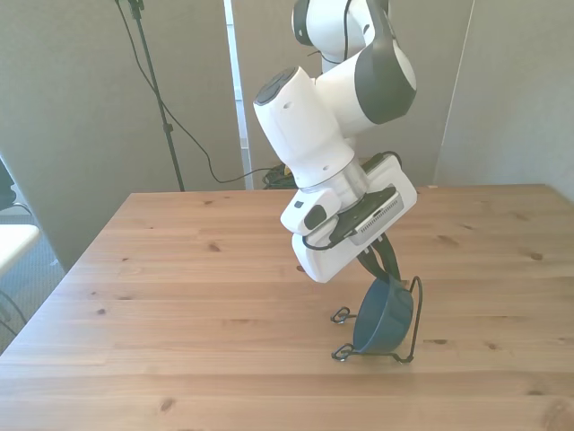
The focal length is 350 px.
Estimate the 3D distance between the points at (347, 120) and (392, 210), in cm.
14.2
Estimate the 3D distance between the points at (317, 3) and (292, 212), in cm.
38.1
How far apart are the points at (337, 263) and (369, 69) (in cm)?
25.0
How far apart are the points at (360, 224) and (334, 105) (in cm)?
16.2
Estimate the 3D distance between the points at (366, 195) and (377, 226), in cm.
5.0
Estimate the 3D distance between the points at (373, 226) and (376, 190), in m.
0.051
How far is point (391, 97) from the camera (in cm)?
42.7
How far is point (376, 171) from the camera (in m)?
0.493
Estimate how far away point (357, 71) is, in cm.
43.3
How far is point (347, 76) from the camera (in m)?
0.443
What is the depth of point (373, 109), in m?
0.442
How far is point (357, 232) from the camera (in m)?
0.486
